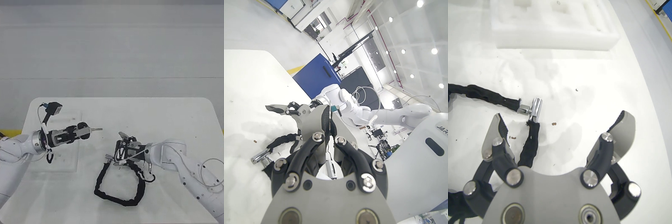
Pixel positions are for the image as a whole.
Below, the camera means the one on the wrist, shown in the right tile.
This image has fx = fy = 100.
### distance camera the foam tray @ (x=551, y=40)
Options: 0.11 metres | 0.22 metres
0.22 metres

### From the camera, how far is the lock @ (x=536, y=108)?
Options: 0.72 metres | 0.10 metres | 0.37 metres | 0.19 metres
0.19 metres

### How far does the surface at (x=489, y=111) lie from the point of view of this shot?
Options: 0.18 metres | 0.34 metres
0.18 metres

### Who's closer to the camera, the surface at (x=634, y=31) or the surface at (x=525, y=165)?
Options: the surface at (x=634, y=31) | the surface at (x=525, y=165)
the surface at (x=525, y=165)

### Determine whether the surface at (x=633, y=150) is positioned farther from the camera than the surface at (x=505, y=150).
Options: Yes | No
Yes

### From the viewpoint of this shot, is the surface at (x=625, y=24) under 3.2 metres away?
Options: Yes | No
Yes

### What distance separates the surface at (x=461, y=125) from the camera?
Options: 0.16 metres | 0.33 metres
0.16 metres

